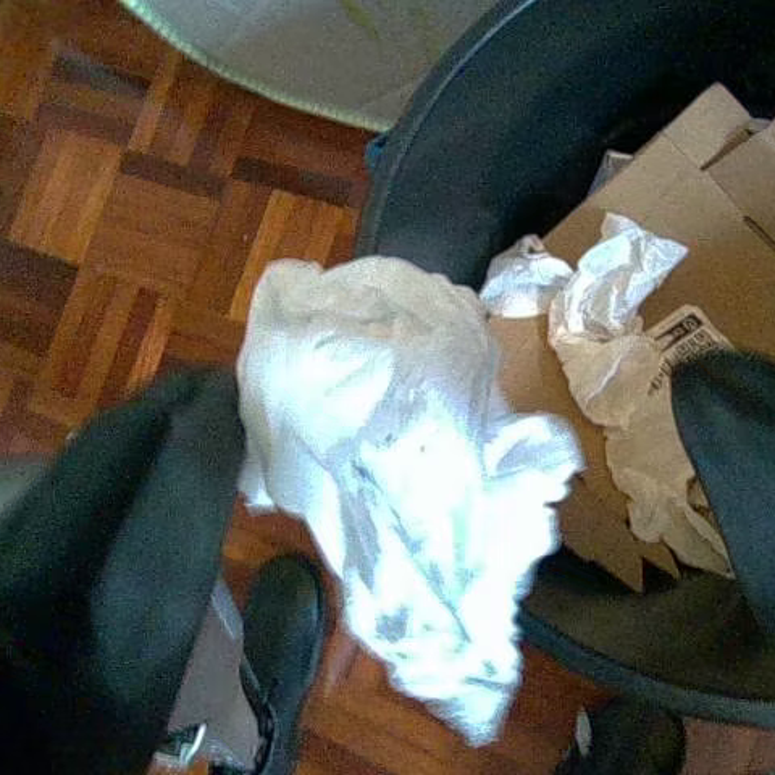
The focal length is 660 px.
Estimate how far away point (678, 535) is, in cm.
33.3
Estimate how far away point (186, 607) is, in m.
0.079
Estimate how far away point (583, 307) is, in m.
0.339
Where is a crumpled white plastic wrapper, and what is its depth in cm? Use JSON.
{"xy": [394, 470], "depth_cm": 8.8}
